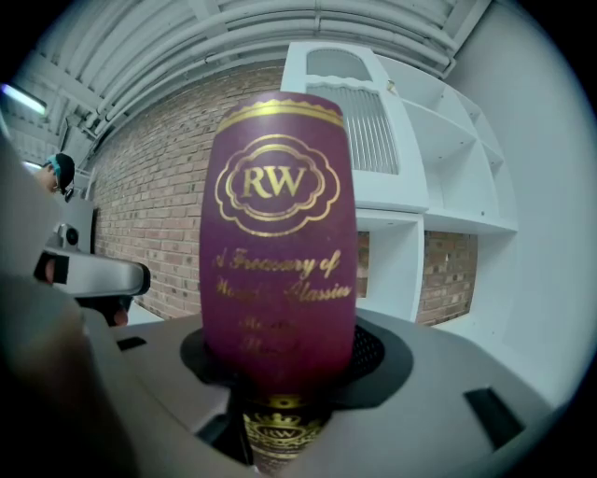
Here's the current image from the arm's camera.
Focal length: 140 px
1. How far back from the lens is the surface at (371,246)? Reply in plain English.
Roughly 434 mm.
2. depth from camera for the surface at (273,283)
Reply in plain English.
Its depth is about 50 mm.
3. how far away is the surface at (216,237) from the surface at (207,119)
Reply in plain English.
Just about 1016 mm.
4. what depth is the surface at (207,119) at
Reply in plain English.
Close to 597 mm.
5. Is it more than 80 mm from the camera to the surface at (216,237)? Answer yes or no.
no
